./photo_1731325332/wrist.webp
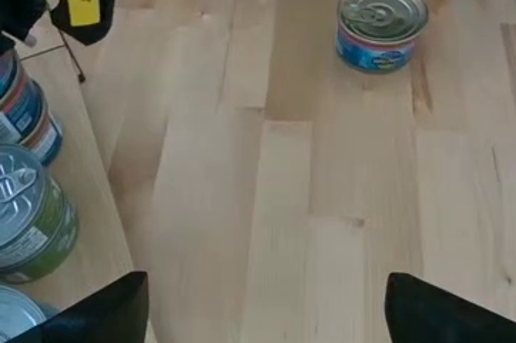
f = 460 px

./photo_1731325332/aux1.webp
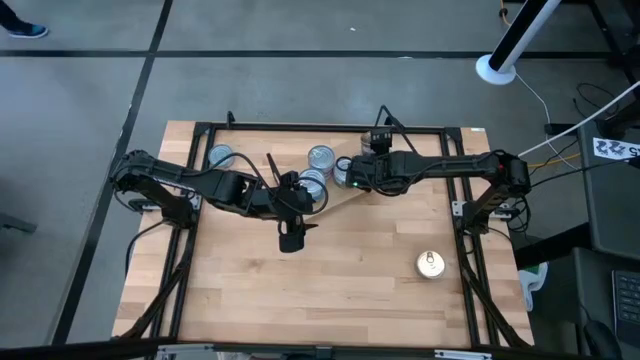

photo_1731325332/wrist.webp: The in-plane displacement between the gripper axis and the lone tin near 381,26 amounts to 134 millimetres right and 75 millimetres up.
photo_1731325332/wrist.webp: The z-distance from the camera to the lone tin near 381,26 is 431 millimetres.
